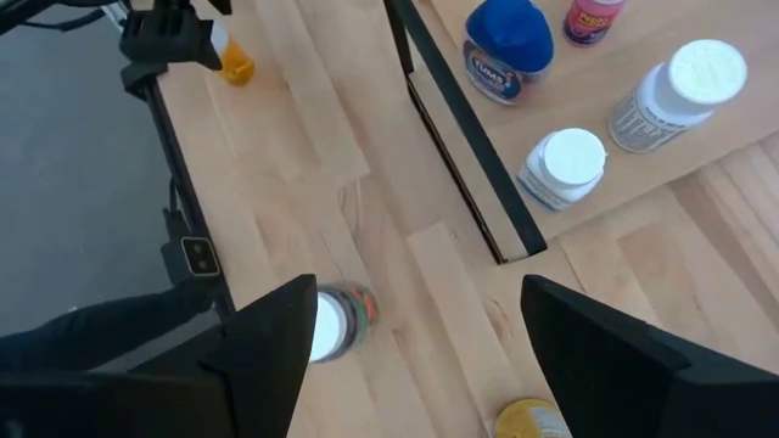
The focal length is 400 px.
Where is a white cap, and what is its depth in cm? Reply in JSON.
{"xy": [707, 65], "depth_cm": 24.5}
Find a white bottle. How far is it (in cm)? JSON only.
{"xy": [690, 84], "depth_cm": 24.6}
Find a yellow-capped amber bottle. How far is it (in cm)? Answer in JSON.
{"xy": [236, 72], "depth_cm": 44.3}
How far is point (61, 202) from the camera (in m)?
1.457
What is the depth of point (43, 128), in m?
1.523
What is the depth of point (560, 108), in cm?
35.1
